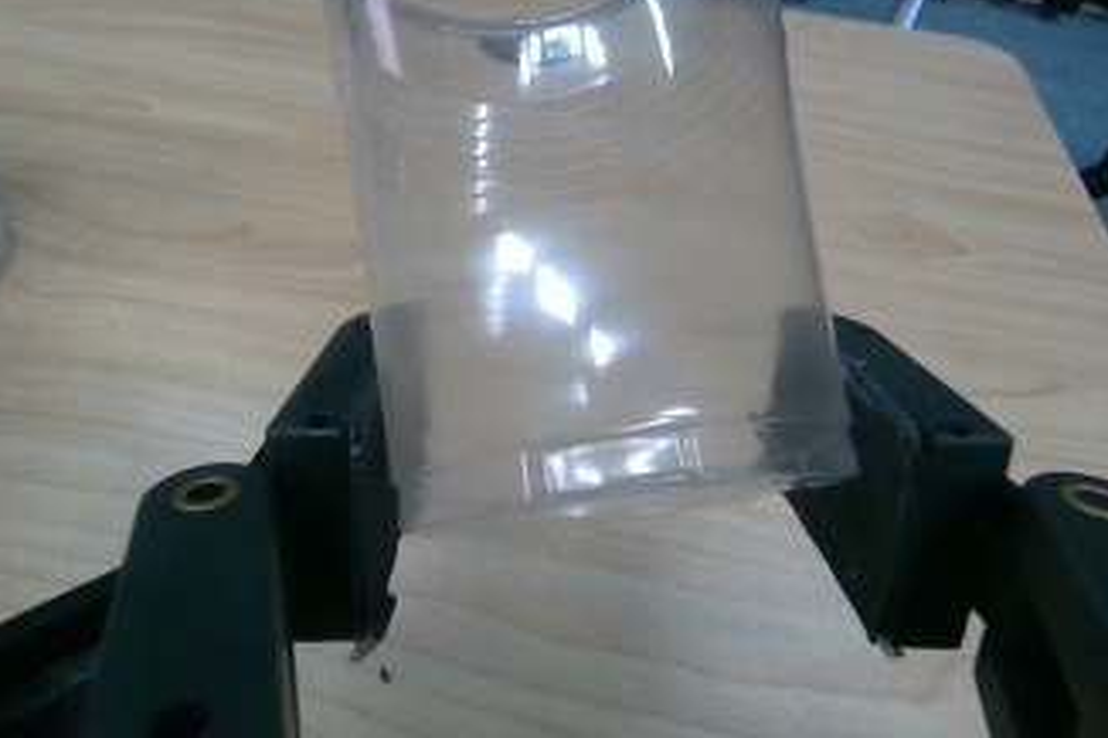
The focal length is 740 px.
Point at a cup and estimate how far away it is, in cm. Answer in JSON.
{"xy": [610, 369], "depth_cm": 7.5}
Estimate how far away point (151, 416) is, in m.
0.20
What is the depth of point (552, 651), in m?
0.17
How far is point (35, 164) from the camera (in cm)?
27.3
